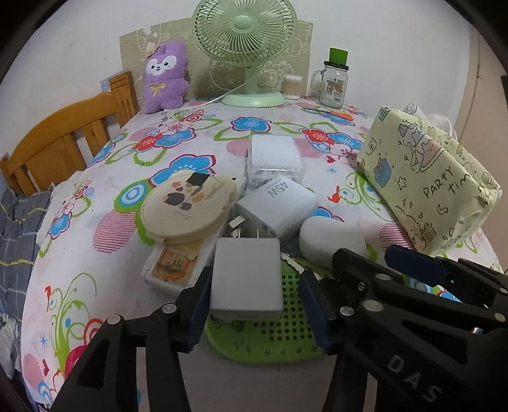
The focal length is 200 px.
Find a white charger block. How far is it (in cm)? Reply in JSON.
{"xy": [246, 279], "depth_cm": 10.1}
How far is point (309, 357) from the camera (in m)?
0.093
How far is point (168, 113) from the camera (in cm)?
39.4
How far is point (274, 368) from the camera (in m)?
0.095
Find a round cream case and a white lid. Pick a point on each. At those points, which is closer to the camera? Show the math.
Round cream case: at (187, 206), depth ≈ 14.0 cm
White lid: at (273, 158), depth ≈ 18.9 cm
Comparison: 14.0 < 18.9
Closer: round cream case
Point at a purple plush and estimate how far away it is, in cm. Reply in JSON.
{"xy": [165, 79], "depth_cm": 36.0}
